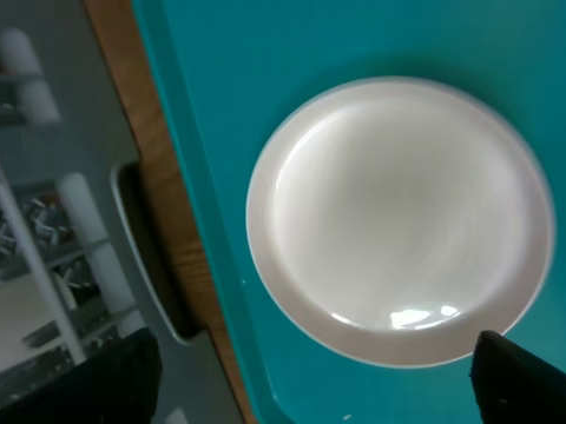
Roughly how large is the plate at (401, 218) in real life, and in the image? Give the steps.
True size ≈ 19.7 cm
Edge pixels: (247, 222), (553, 222)
Apparent size = 553 - 247 = 306 px
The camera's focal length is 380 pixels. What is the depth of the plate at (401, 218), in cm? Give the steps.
Distance from the camera = focal length × true size / apparent size = 380 × 19.7 / 306 = 24.5 cm
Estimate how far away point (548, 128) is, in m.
0.214
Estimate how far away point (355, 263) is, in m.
0.268
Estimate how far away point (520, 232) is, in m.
0.230
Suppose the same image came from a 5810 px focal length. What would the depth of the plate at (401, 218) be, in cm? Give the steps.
Distance from the camera = focal length × true size / apparent size = 5810 × 19.7 / 306 = 374.0 cm
